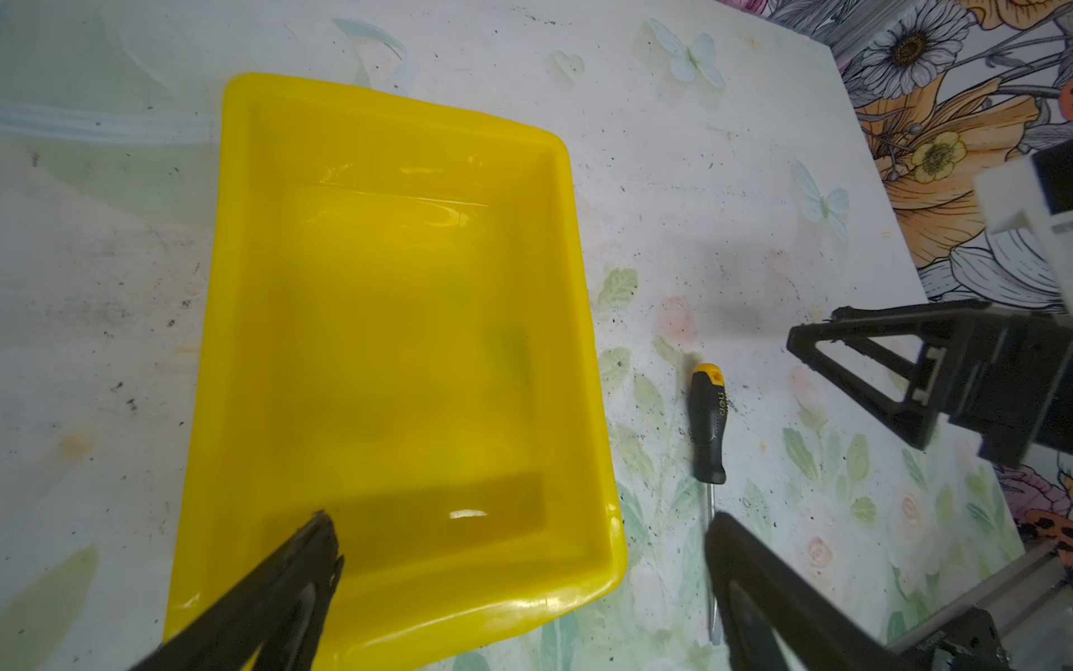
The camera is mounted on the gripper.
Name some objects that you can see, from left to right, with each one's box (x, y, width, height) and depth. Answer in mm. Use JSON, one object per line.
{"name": "yellow plastic tray", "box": [165, 74, 461, 595], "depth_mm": 240}
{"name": "black screwdriver", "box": [688, 363, 40, 282], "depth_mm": 293}

